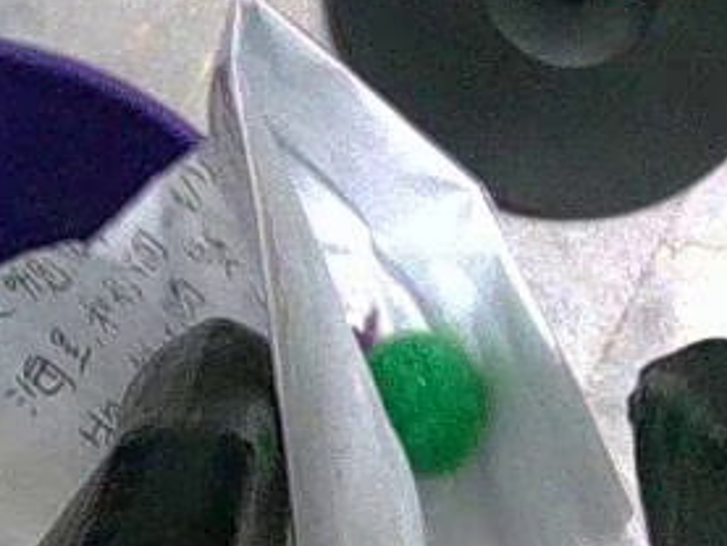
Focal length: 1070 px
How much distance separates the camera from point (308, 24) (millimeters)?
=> approx. 680mm
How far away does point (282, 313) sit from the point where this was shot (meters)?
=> approx. 0.091m
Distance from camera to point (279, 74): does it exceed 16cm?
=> no
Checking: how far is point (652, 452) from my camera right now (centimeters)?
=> approx. 9.5cm
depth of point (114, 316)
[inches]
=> approx. 5.7in
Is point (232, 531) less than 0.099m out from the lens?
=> yes
